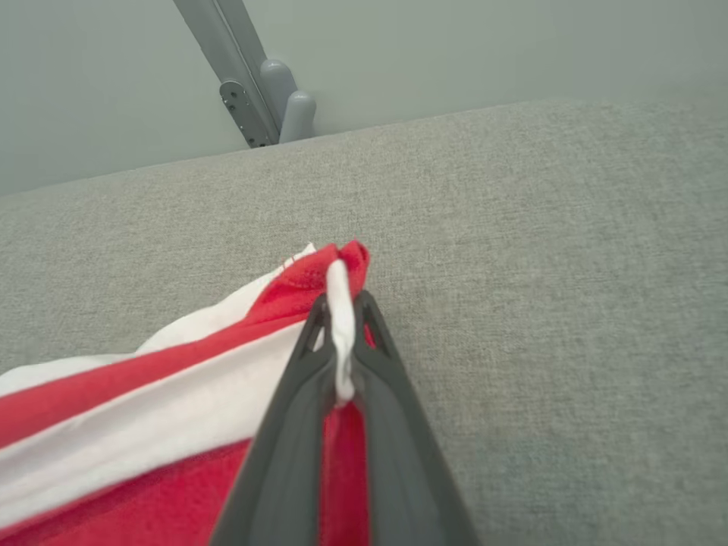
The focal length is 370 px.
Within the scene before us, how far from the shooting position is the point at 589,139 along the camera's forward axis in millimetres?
195

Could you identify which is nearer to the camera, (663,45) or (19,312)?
(19,312)

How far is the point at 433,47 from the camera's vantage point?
1.519ft

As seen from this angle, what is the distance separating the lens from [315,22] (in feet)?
1.416

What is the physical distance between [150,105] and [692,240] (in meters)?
0.596

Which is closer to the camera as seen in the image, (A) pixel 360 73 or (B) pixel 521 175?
(B) pixel 521 175

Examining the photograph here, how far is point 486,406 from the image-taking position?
0.448ft

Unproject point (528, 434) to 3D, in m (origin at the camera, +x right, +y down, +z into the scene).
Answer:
(0.055, 0.054, 0.131)

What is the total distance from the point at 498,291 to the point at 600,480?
7.0 cm

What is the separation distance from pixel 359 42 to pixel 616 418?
0.471 meters

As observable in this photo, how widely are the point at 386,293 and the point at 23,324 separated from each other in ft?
0.631

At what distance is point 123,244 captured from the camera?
7.89 inches

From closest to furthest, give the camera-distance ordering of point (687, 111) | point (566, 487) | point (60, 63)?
point (566, 487) → point (687, 111) → point (60, 63)

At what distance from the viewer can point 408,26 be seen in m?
0.440

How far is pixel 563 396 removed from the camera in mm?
136

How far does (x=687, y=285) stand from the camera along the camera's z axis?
150 millimetres

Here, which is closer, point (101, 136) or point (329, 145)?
point (329, 145)

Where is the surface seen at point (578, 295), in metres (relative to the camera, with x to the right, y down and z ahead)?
(0.083, 0.009, 0.153)

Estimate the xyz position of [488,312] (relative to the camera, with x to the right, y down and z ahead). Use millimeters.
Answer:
(49, 16, 153)

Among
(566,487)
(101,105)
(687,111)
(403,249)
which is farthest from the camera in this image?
(101,105)

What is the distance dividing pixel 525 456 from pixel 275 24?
493 mm

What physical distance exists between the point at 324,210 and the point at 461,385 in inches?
4.15

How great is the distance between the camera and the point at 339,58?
470 mm
